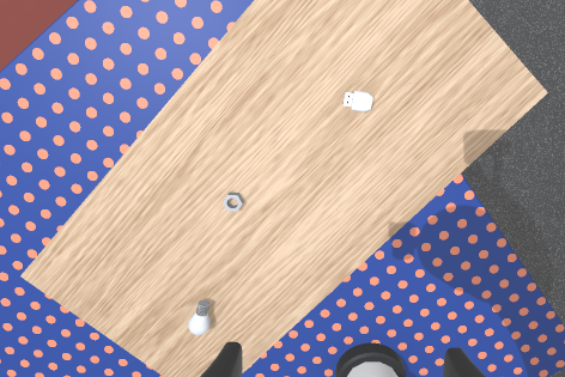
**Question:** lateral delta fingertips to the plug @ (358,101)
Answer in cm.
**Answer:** 2.9 right

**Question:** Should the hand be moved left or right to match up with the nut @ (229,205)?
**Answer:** left

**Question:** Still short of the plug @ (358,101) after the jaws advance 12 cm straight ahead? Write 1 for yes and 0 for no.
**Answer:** 1

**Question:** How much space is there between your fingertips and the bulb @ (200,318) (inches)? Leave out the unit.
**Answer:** 14.5

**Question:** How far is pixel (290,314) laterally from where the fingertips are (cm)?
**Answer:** 4.8 left

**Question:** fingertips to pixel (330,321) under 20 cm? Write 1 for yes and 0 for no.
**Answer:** 0

